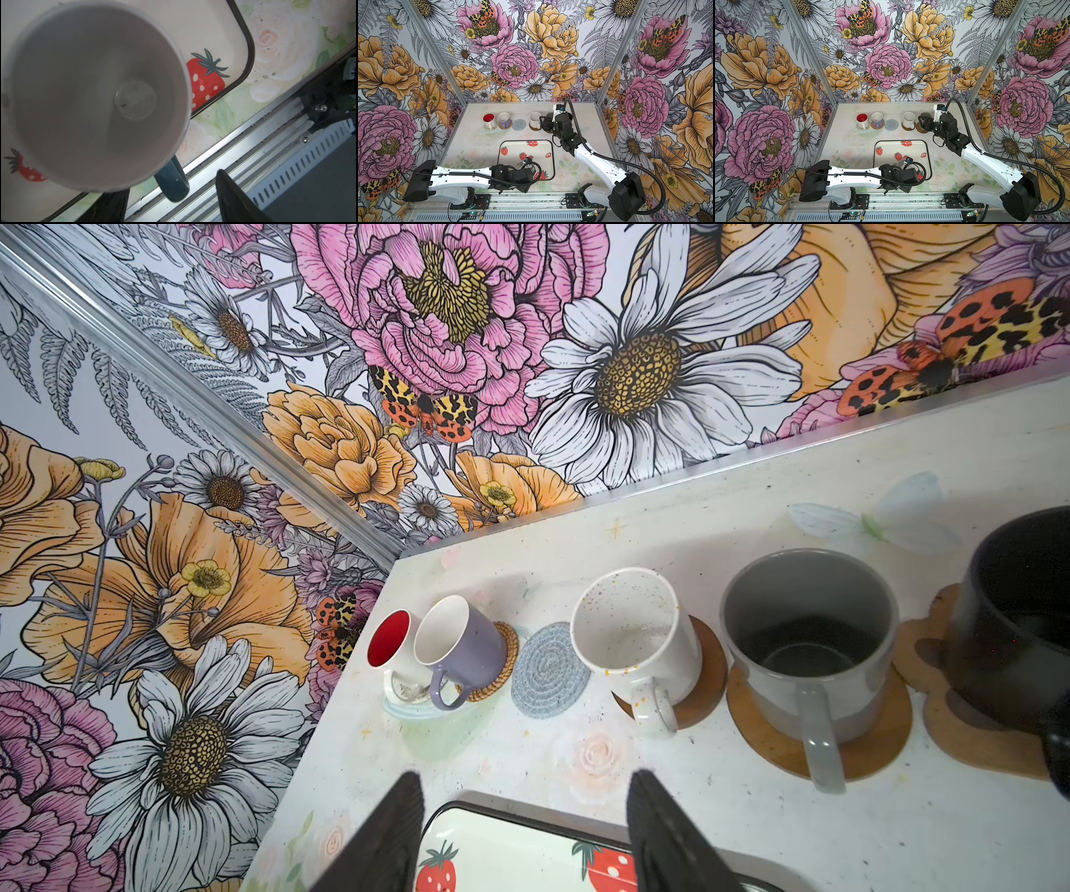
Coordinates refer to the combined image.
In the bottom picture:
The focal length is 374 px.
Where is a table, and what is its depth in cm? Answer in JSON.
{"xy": [752, 831], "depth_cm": 26.8}
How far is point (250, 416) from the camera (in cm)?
65.3
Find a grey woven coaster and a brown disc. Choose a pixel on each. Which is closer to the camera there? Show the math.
Grey woven coaster: at (544, 669), depth ≈ 44.0 cm
Brown disc: at (857, 745), depth ≈ 25.3 cm
Depths: 25.3 < 44.0
Closer: brown disc
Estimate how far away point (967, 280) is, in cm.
31.1
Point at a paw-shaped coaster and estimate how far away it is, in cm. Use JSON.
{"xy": [937, 629], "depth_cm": 26.6}
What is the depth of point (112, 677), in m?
0.52
